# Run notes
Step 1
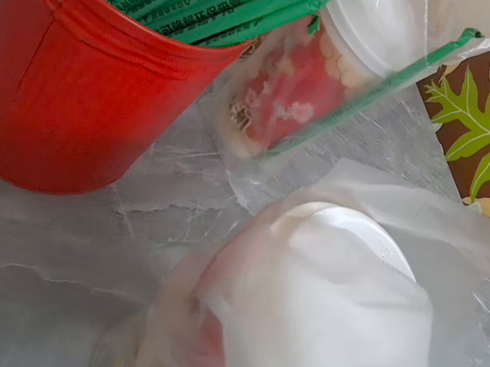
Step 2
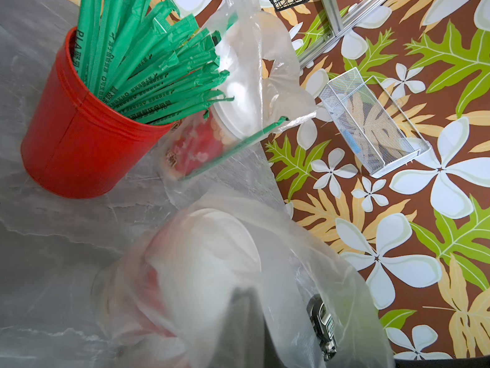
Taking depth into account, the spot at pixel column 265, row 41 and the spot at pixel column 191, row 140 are 179 millimeters apart.
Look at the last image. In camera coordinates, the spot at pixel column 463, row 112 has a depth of 528 millimeters.
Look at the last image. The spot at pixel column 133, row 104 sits 233 millimeters from the camera.
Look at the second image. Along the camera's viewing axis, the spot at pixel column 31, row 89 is 266 millimeters out.
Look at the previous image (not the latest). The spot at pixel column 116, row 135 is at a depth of 253 millimeters.
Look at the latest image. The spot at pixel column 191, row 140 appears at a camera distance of 324 millimeters.
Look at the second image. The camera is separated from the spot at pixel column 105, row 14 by 180 millimeters.
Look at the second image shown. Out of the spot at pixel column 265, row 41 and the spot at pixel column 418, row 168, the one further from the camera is the spot at pixel column 418, row 168.
